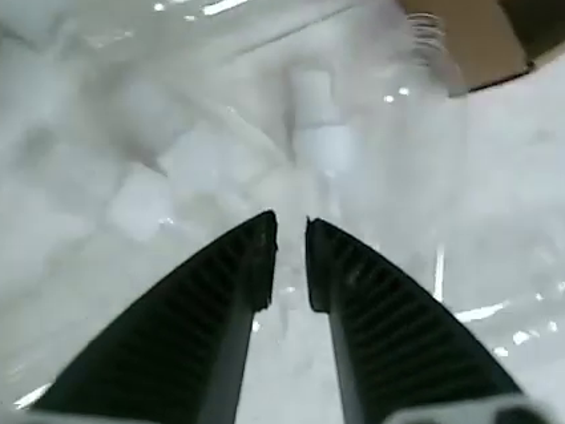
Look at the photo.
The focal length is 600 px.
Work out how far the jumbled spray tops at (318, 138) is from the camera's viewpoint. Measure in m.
0.23
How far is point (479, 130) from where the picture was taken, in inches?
10
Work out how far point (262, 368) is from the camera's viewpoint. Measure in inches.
9
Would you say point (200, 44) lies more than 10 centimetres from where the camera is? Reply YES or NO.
YES
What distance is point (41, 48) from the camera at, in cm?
20
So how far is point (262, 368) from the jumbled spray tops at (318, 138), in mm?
89
